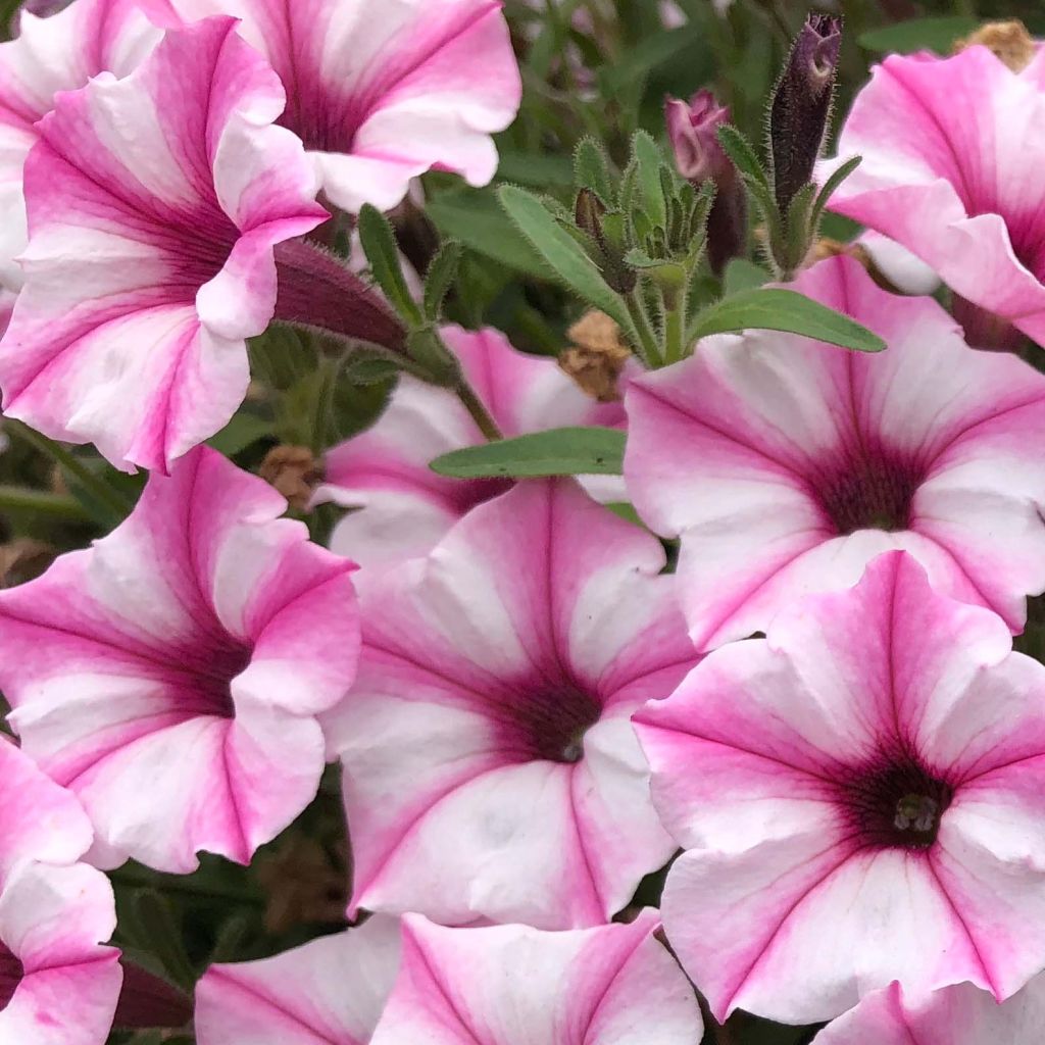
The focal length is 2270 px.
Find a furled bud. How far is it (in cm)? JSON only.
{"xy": [802, 106], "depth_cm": 29.3}
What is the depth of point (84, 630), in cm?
30.1
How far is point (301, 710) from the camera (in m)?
0.282
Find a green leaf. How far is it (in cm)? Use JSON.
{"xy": [784, 318], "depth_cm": 28.0}
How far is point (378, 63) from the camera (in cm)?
30.9
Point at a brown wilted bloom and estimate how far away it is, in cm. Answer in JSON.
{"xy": [301, 886], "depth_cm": 32.9}
